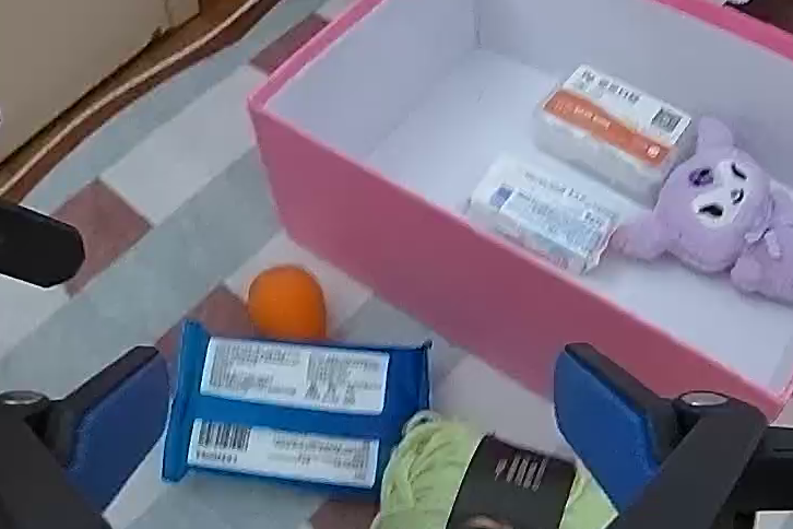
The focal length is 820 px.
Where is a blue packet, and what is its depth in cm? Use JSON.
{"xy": [294, 412], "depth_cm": 37.9}
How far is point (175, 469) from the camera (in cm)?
37.0
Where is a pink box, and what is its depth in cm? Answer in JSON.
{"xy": [378, 126], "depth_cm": 50.3}
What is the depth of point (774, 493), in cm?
7.9
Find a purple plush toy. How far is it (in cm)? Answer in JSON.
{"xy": [719, 214], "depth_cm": 40.9}
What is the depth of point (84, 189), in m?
0.517
